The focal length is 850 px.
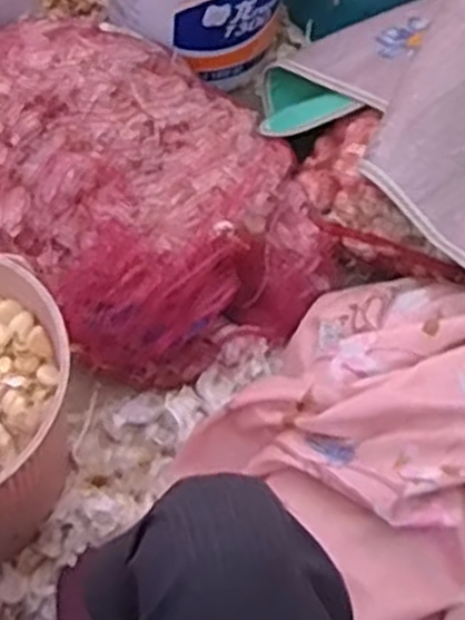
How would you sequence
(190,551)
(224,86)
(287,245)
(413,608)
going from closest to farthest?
1. (190,551)
2. (413,608)
3. (287,245)
4. (224,86)

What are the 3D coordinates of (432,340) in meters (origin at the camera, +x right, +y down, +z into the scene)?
(0.197, 0.026, 0.879)

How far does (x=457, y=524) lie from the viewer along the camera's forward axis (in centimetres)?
79.4

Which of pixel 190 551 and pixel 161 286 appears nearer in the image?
pixel 190 551

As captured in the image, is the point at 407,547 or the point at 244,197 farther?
the point at 244,197

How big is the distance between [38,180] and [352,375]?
43.6 centimetres

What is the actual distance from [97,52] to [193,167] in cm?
20.3

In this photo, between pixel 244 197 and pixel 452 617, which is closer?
pixel 452 617

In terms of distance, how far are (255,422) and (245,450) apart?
0.114ft

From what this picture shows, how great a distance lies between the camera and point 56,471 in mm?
941

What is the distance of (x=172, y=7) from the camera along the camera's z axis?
1126 mm

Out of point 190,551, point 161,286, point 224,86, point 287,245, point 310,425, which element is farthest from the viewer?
point 224,86

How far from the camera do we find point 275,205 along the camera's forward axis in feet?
3.535

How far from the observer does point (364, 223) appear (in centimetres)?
104.9

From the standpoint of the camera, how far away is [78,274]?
0.991 m

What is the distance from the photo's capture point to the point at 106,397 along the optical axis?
1.023 m

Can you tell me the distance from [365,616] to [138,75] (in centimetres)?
69.5

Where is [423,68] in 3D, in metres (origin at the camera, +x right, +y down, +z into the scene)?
(0.228, -0.288, 1.002)

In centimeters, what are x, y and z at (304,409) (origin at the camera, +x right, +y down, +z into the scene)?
(6.9, 9.3, 87.2)

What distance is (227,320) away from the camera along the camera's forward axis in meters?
1.085

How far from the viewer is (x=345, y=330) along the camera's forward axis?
0.920 meters

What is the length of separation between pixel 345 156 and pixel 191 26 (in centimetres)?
30.0

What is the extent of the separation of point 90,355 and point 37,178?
0.225 metres
